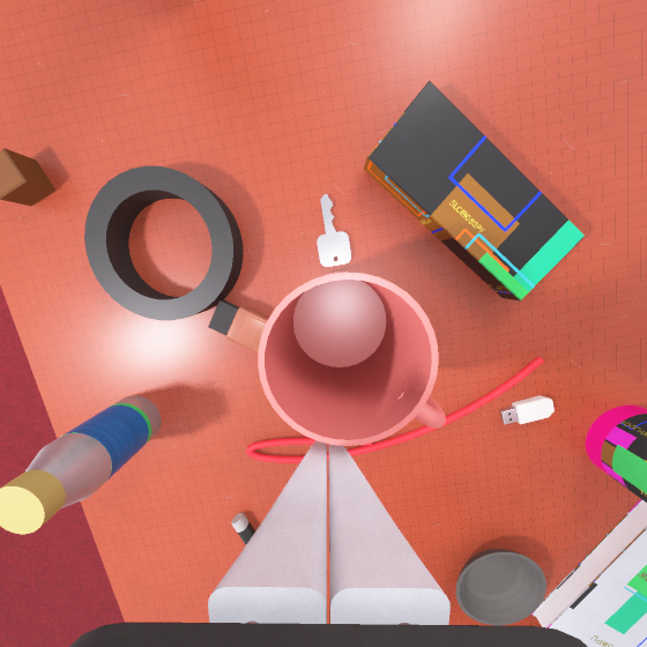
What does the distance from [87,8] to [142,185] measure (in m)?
0.131

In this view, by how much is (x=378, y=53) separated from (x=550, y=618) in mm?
501

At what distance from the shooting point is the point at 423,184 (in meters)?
0.196

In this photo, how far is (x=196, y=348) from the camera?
246 millimetres

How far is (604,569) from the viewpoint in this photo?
0.849 ft

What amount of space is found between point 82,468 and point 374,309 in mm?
221

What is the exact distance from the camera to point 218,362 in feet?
0.811

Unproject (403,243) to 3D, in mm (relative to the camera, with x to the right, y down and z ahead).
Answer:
(62, -62, 227)

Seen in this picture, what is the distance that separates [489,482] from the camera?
0.262 meters

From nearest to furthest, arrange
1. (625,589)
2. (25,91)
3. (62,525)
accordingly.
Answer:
(25,91) < (625,589) < (62,525)

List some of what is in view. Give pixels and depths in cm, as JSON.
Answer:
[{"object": "plug", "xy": [239, 324], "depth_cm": 22.3}, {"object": "key", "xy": [332, 239], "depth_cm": 22.4}, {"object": "mug", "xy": [350, 359], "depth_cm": 24.0}, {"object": "bottle", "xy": [77, 463], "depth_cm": 18.0}, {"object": "box", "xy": [470, 195], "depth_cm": 19.7}]

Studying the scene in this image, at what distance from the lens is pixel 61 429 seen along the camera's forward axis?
0.857 ft

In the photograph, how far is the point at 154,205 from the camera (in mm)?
226

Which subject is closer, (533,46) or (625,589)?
(533,46)

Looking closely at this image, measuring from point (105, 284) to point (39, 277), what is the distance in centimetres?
7.6

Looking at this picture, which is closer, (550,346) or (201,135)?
(201,135)

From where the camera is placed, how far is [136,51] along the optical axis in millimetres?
208

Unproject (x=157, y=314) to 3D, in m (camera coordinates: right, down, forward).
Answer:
(-0.123, -0.006, 0.217)
